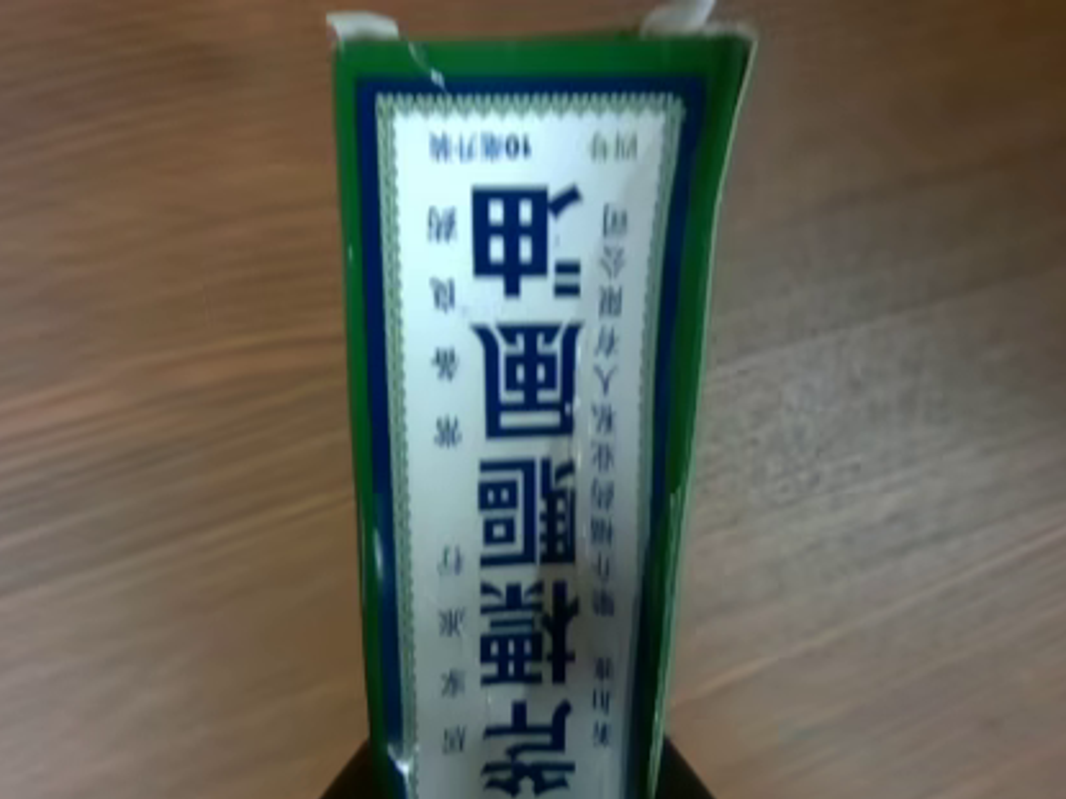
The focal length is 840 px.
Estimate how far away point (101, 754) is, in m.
0.173
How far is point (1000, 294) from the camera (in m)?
0.194
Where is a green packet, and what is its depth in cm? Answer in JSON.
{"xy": [535, 150], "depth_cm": 5.9}
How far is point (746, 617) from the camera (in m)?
0.217
